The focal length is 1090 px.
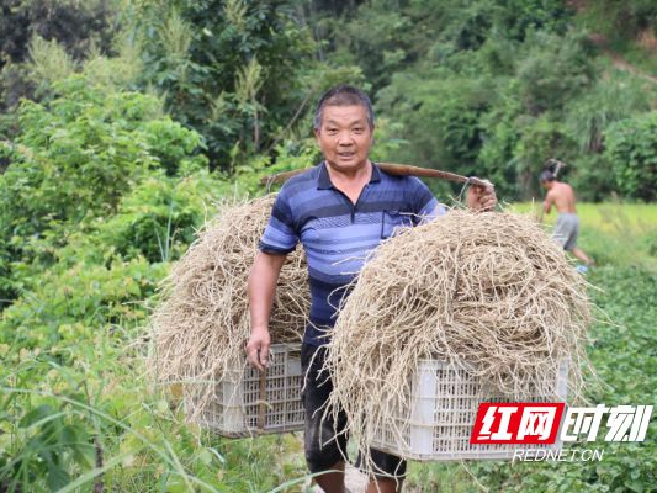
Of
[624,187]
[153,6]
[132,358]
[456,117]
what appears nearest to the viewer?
[132,358]

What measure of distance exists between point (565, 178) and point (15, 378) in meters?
30.7

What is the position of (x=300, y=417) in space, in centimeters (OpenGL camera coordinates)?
(-12, -70, -445)

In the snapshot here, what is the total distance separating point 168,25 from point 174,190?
12.4 ft

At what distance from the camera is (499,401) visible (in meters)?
3.50

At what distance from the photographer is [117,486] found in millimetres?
4545

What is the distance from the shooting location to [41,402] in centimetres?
448

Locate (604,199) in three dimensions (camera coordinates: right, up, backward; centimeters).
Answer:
(786, 135, -3114)

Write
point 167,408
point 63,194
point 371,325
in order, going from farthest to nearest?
point 63,194
point 167,408
point 371,325

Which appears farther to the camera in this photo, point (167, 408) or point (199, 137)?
point (199, 137)

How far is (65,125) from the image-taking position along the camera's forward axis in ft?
31.9

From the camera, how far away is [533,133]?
34.2 m

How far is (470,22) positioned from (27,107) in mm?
36175

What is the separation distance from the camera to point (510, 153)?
120 feet

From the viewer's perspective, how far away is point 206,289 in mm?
4420

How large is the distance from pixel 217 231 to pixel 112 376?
1.21 metres

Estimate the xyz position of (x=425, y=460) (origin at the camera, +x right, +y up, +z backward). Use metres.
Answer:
(0.31, -0.68, -3.46)

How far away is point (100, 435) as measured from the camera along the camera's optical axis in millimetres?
3040

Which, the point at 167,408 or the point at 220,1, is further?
the point at 220,1

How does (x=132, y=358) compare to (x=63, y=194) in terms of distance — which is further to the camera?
(x=63, y=194)

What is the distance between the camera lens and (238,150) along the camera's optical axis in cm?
1102

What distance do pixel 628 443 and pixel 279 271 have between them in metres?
2.18

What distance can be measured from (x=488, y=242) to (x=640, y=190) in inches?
1102
